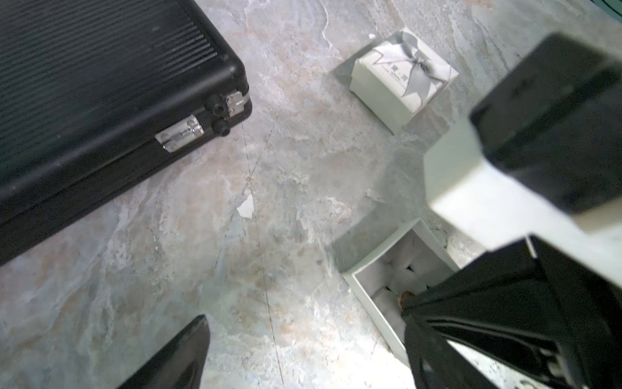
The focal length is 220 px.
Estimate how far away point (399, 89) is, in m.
0.20
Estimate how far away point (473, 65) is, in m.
0.27
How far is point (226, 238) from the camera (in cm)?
19.0
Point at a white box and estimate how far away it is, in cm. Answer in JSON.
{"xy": [400, 73], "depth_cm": 20.6}
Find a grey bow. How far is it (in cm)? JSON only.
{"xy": [405, 50], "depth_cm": 21.1}
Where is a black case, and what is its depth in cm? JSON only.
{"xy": [111, 70], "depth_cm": 15.6}
